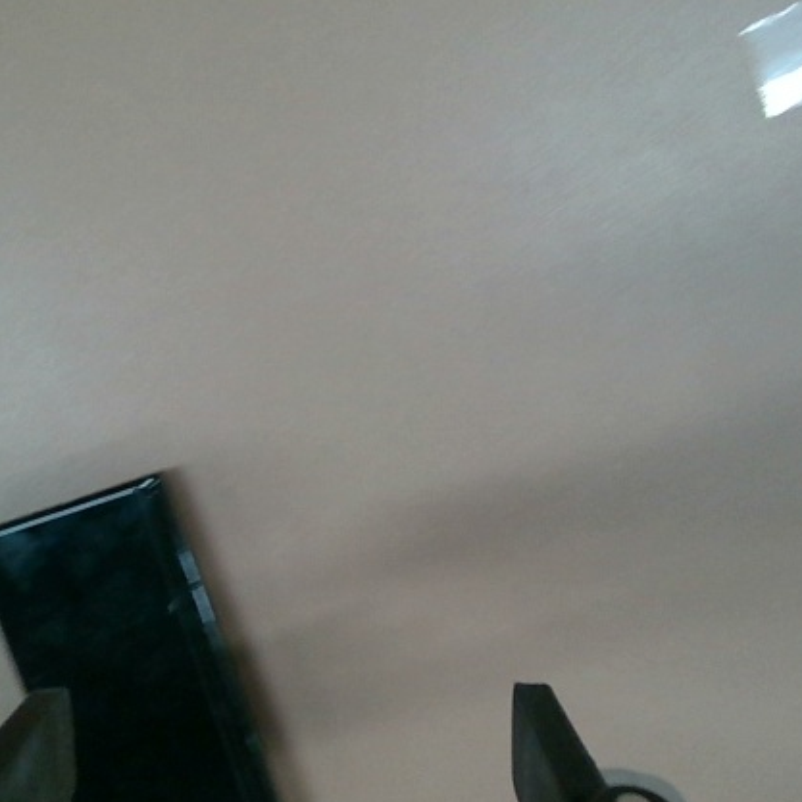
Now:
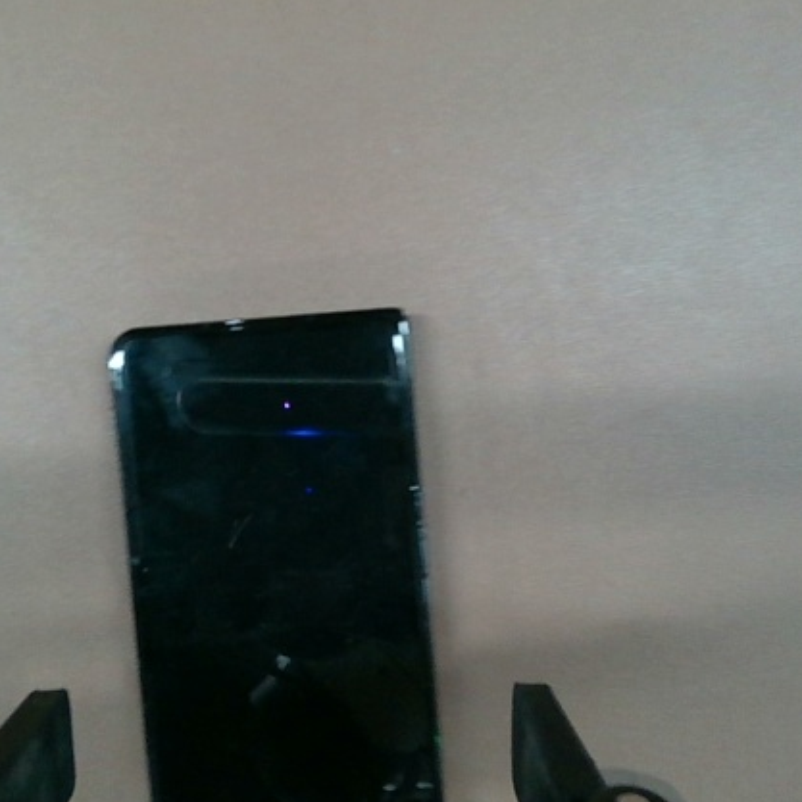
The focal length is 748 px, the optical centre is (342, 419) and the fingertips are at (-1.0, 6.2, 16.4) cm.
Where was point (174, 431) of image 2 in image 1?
[23, 594]
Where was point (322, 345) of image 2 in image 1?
[104, 515]
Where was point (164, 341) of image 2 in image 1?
[1, 536]
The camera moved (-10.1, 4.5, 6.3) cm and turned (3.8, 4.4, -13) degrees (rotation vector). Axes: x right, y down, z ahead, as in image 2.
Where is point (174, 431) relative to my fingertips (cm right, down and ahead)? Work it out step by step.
Same point in image 1: (23, 594)
Lens distortion: small
Without the rotation = (23, 594) rotated by (-3.8, -4.4, 13) degrees = (-92, 567)
Parallax in x = -92 - 174 = -266 px
Pixels from centre = -92 - 342 = -434 px
Depth = (focal length × move right - pixels from centre × move ahead) / parallax = (748 × (-10.1) - (-434) × 6.3) / (-266) = (-7554.8 - (-2734.2)) / (-266) = -4820.6 / (-266) = 18.1 cm
Right of the camera = (x - centre x) × depth / focal length = (174 - 342) × 18.1 / 748 = -4.1 cm
Down from the camera = (y - centre y) × depth / focal length = (431 - 419) × 18.1 / 748 = 0.3 cm
Offset = (right, down, depth) - fingertips = (-4.1, 0.3, 18.1) - (-1.0, 6.2, 16.4) = (-3.1, -5.9, 1.7) cm
Would the fingertips close on that exact spot? no
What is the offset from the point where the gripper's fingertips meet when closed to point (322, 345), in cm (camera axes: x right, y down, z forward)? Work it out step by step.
Same point in image 1: (104, 515)
Lens distortion: small
Without the rotation = (104, 515) rotated by (-3.8, -4.4, 13) degrees = (15, 504)
Parallax in x = 15 - 322 = -307 px
Pixels from centre = 15 - 342 = -327 px
Depth = (focal length × move right - pixels from centre × move ahead) / parallax = (748 × (-10.1) - (-327) × 6.3) / (-307) = (-7554.8 - (-2060.1)) / (-307) = -5494.7 / (-307) = 17.9 cm
Right of the camera = (x - centre x) × depth / focal length = (322 - 342) × 17.9 / 748 = -0.5 cm
Down from the camera = (y - centre y) × depth / focal length = (345 - 419) × 17.9 / 748 = -1.8 cm
Offset = (right, down, depth) - fingertips = (-0.5, -1.8, 17.9) - (-1.0, 6.2, 16.4) = (0.5, -8.0, 1.5) cm
Would the fingertips close on that exact spot? no
